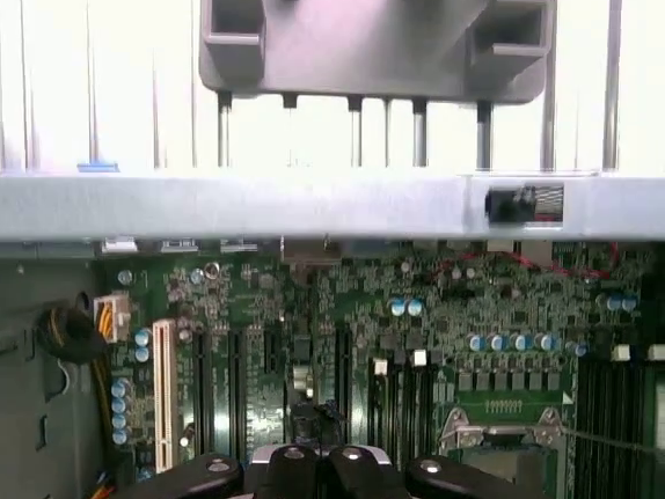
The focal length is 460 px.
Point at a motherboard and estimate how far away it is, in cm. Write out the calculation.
Position in the image: (447, 347)
Edge pixels: (113, 358), (627, 375)
Size in pixels = √((627 - 113)² + (375 - 358)²) = 514 px
True size ≈ 29.9 cm
Depth = focal length · true size / size in pixels = 460 · 29.9 / 514 = 26.8 cm
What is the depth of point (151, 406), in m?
0.266
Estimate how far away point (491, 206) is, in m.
0.113
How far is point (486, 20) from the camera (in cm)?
25.1
